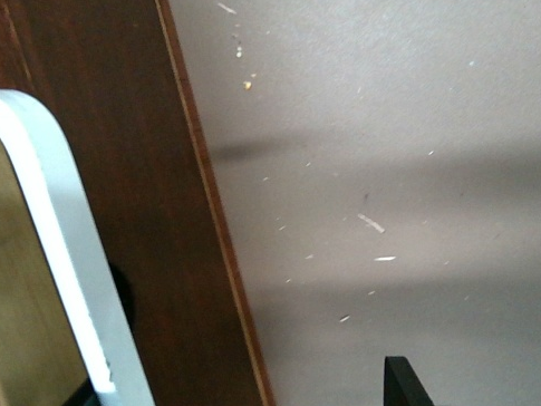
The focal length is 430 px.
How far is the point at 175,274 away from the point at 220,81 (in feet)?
0.37

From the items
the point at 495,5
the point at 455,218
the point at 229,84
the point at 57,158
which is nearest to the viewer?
the point at 57,158

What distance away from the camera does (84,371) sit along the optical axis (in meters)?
0.15

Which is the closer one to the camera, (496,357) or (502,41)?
(502,41)

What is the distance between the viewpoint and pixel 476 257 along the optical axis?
22.7cm

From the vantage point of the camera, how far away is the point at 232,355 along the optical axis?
25.8 centimetres

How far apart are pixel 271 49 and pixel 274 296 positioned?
0.15 meters

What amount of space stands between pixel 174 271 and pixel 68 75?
0.333ft

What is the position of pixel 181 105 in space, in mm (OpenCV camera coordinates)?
(-50, -55, 248)

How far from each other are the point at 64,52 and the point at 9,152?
0.08 metres

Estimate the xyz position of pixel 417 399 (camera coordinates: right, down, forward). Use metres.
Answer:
(0.041, 0.054, 0.116)

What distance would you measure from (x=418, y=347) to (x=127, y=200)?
18.4 centimetres

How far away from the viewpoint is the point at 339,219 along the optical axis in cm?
24.7

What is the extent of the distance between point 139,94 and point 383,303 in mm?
176

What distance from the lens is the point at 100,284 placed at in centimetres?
12.3

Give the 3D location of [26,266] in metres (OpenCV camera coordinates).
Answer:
(-0.076, 0.020, 0.137)

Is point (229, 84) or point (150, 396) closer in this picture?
point (150, 396)

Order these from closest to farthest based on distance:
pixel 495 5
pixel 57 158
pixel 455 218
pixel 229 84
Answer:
pixel 57 158, pixel 495 5, pixel 455 218, pixel 229 84

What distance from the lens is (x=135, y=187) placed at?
0.20 m

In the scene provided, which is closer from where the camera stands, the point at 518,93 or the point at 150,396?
the point at 150,396

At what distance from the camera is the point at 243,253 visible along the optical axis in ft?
0.90

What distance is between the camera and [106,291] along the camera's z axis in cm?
12.5

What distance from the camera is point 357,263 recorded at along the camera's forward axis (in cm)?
25.1
